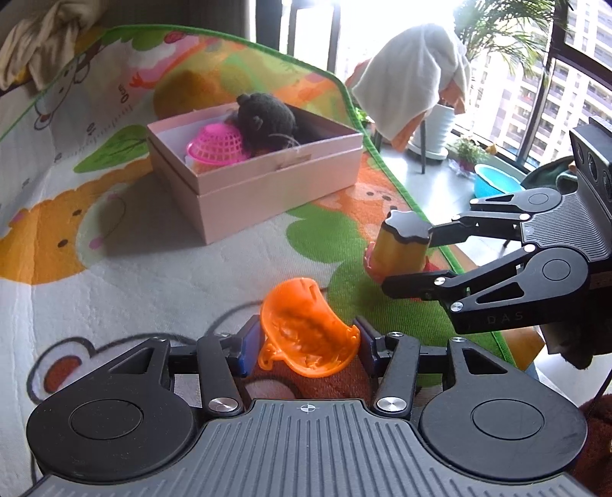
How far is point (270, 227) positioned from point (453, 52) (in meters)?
1.247

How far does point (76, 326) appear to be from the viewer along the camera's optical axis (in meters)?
0.167

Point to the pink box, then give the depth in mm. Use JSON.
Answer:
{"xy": [267, 195], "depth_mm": 258}

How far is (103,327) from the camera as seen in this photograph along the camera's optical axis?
0.172m

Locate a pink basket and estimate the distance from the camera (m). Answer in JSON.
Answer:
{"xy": [215, 145], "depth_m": 0.301}

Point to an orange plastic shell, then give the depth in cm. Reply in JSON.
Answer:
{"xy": [306, 329], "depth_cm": 12.6}

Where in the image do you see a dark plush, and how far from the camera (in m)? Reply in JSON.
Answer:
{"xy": [267, 119], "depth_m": 0.311}

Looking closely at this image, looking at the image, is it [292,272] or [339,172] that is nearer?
[292,272]

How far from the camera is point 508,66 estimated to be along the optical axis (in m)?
1.261

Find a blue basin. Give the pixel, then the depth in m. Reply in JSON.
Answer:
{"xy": [497, 184], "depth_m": 1.391}

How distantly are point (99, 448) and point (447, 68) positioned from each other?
141.6cm

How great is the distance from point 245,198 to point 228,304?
0.312 feet

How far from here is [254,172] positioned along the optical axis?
23.5 cm

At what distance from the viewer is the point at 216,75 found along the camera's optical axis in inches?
16.50

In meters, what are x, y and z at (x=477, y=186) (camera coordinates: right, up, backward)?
(1.001, 0.389, -1.445)

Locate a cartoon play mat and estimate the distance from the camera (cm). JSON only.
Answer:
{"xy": [114, 268], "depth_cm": 21.6}

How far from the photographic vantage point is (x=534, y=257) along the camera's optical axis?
118 millimetres

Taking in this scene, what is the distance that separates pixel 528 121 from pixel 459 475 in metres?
2.260

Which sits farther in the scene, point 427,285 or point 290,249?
point 290,249

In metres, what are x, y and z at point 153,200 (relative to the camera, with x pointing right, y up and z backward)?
(-0.176, 0.059, -0.292)

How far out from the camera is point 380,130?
1165 millimetres

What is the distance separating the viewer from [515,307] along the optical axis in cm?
10.5

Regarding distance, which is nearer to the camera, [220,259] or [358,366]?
[358,366]
